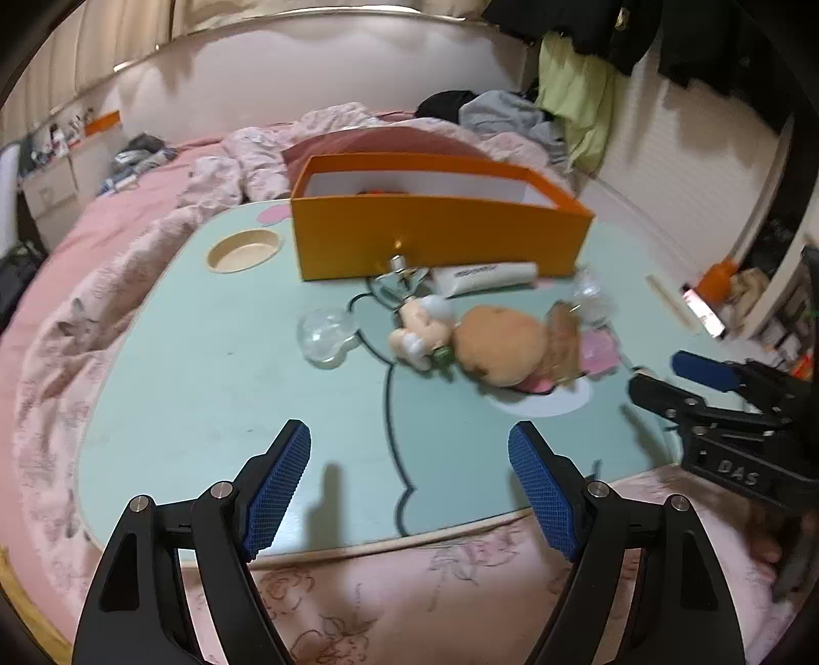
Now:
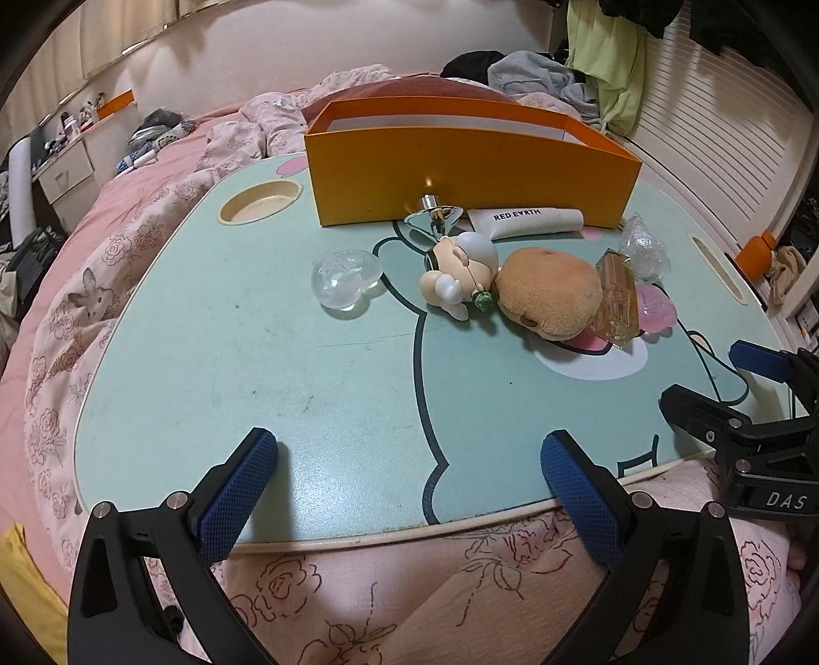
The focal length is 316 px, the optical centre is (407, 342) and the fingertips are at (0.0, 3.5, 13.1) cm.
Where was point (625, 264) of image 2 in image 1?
[572, 314]
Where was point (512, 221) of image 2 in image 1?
[471, 278]
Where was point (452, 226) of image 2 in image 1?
[418, 283]
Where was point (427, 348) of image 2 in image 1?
[395, 393]
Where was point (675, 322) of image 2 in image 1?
[618, 361]
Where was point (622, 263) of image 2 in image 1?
[567, 313]
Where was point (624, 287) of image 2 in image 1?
[568, 335]
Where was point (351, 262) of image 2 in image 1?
[331, 319]
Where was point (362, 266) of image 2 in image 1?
[340, 323]
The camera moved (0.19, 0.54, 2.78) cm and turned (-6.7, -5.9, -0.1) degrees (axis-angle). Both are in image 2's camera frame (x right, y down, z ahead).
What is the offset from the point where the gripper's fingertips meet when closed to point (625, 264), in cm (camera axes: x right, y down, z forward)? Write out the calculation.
In image 1: (572, 314)
Lens distortion: too large to triangulate
Depth ≈ 16.0 cm
Right of the camera ≈ 13.8 cm
Down from the camera ≈ -5.0 cm
From the fingertips = (right, down, depth) - fingertips = (13.8, -5.0, 16.0) - (0.0, 3.5, 13.1) = (13.8, -8.5, 2.9) cm
Between the fingers? no
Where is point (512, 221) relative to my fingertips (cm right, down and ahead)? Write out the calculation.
In image 1: (471, 278)
Lens distortion: too large to triangulate
Depth ≈ 18.6 cm
Right of the camera ≈ 6.8 cm
Down from the camera ≈ -7.9 cm
From the fingertips = (right, down, depth) - fingertips = (6.8, -7.9, 18.6) - (0.0, 3.5, 13.1) = (6.8, -11.4, 5.5) cm
Between the fingers? no
